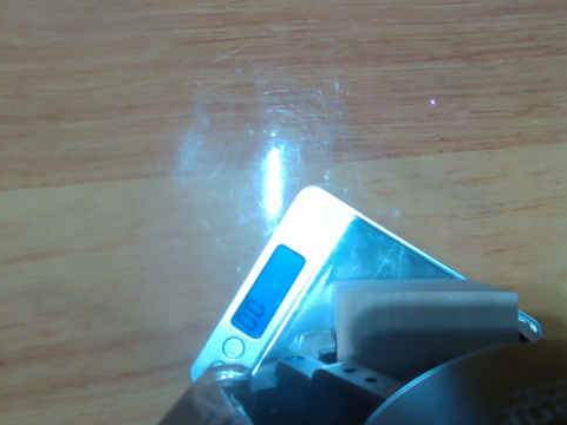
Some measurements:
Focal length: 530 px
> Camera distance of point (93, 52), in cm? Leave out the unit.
27.2
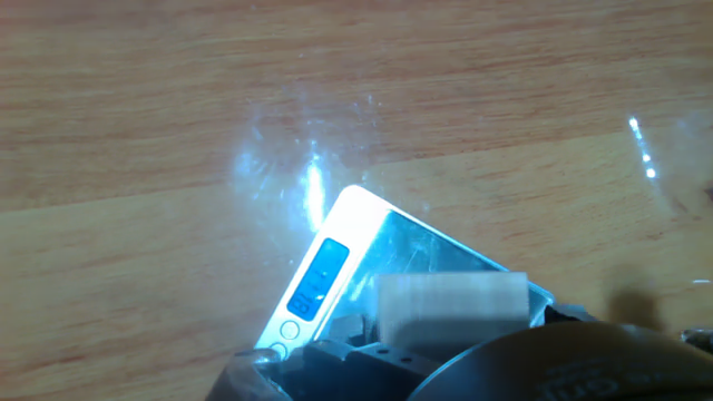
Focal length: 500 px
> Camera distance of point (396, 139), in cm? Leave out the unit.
28.3
